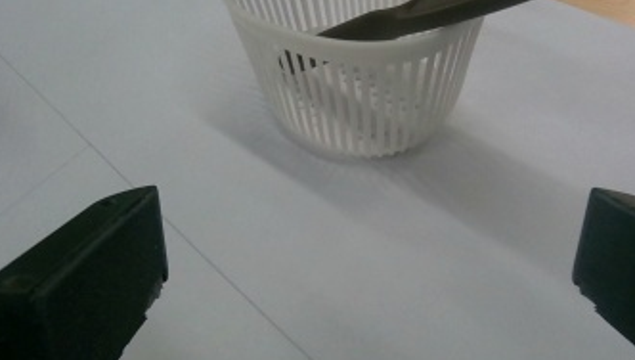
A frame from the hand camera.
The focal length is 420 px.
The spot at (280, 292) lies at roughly 9 inches from the camera.
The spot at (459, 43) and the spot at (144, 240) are 6 inches apart.
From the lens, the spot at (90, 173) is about 11 inches away.
